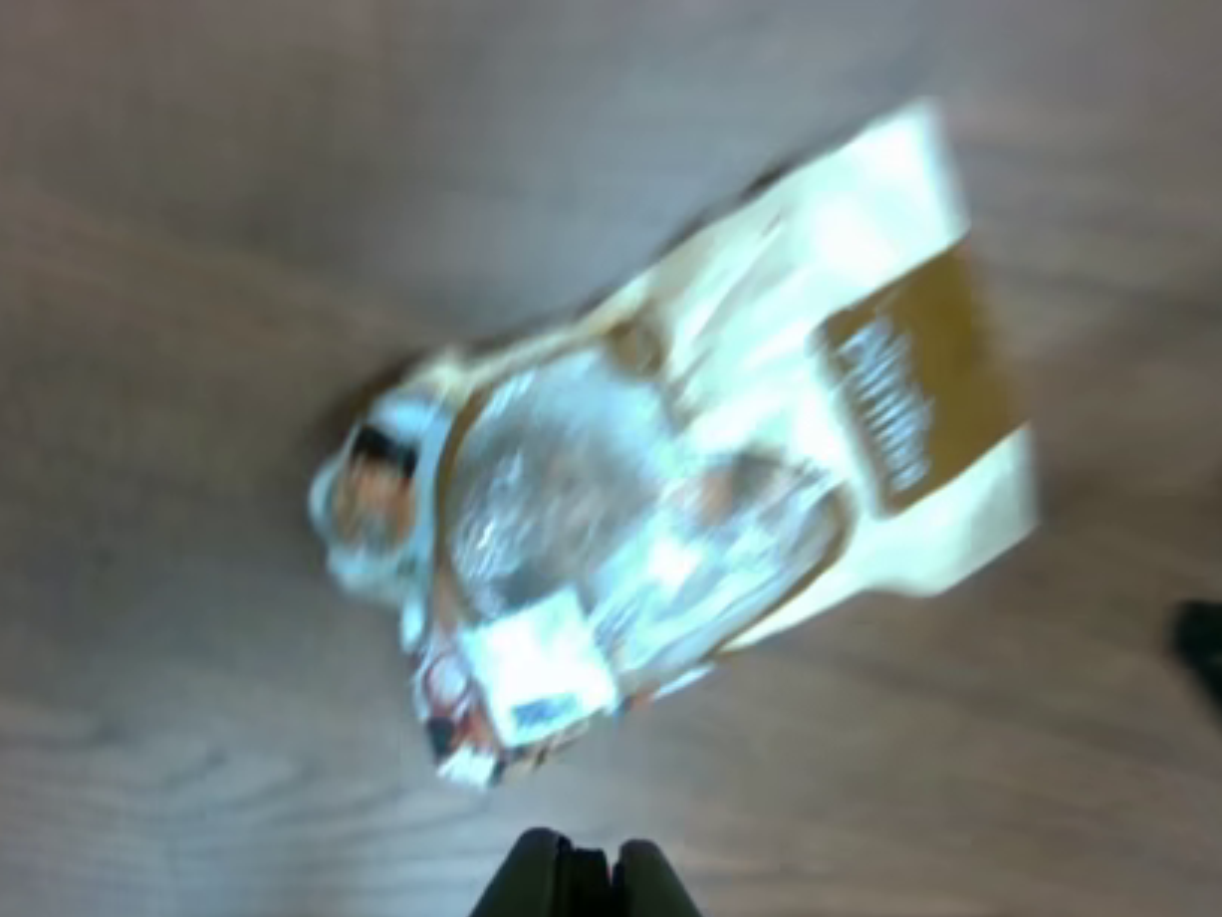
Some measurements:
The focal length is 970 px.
- Does a 60 millimetres opening suffice to grasp the packet at (x=637, y=479) across its width?
A: No
B: Yes
- A
- To pick up the white barcode label at (x=533, y=652), how wide is it across?
A: 37 millimetres
B: 26 millimetres
- A
- What's the distance to the packet at (x=637, y=479) from the camera position?
A: 160 millimetres
B: 90 millimetres
C: 509 millimetres
D: 286 millimetres
- D
